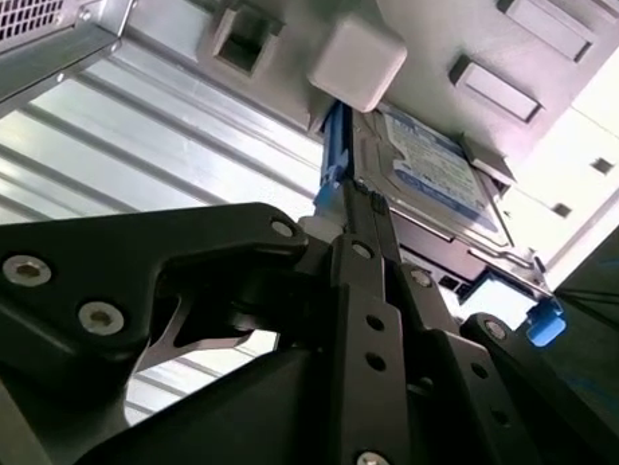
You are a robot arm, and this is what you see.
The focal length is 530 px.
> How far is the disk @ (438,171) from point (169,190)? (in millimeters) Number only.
201
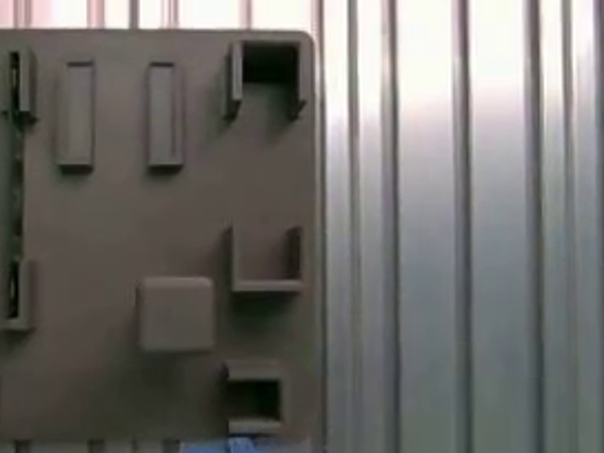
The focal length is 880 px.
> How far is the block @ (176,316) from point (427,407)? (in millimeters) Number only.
207
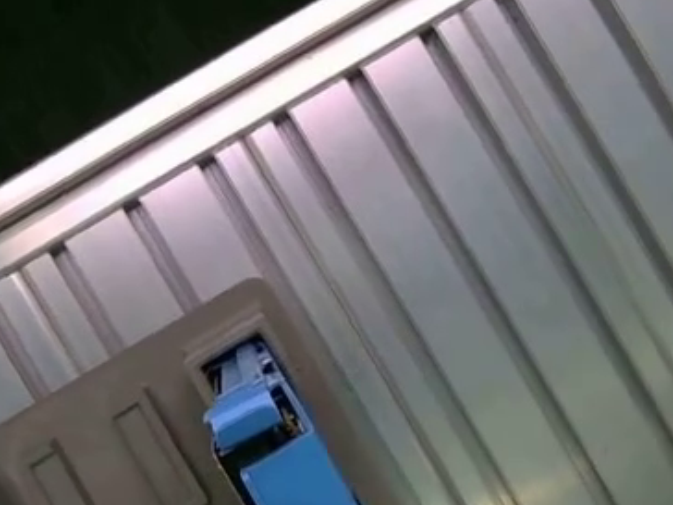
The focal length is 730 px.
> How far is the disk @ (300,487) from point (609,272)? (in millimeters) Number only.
230
